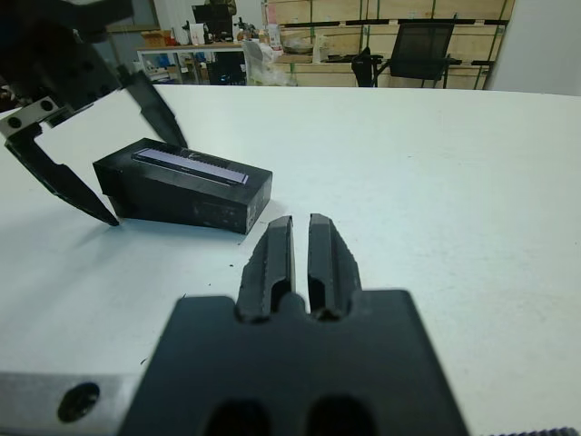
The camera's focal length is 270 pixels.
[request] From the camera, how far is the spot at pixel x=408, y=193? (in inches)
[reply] 9.2 in
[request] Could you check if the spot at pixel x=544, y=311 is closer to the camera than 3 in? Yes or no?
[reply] no
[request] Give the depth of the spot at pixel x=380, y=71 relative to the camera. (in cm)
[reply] 211.3 cm
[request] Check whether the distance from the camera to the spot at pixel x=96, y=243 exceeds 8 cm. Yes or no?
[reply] yes
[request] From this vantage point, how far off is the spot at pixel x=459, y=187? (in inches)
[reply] 9.5 in
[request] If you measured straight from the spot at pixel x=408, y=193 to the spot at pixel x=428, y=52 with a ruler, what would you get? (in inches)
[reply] 92.7 in
